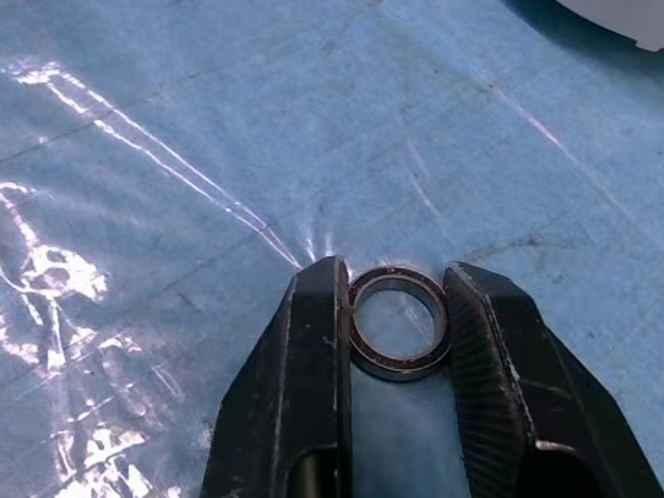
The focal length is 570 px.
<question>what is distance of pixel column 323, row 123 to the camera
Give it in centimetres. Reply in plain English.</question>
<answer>Pixel column 323, row 123 is at a depth of 12.6cm.</answer>
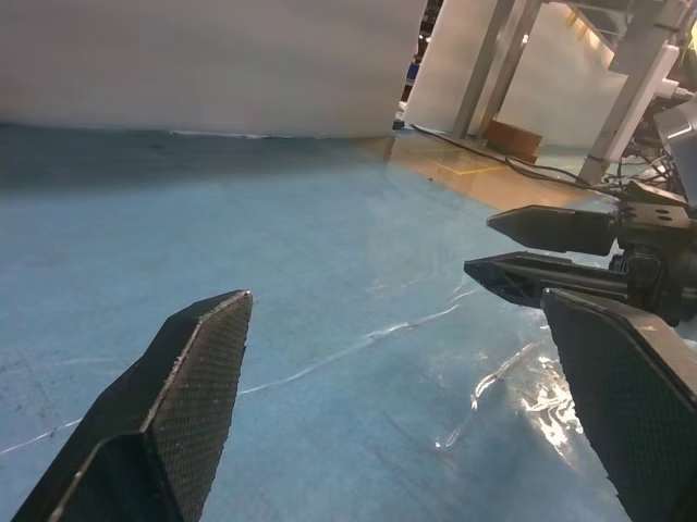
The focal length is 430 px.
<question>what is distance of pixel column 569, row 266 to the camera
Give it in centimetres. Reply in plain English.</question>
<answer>Pixel column 569, row 266 is at a depth of 20.6cm.</answer>
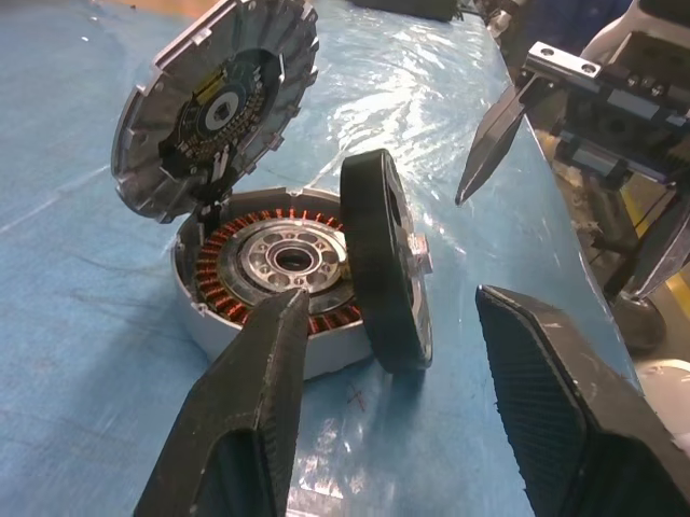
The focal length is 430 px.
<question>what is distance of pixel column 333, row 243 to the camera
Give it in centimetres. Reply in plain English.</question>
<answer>Pixel column 333, row 243 is at a depth of 18.5cm.</answer>
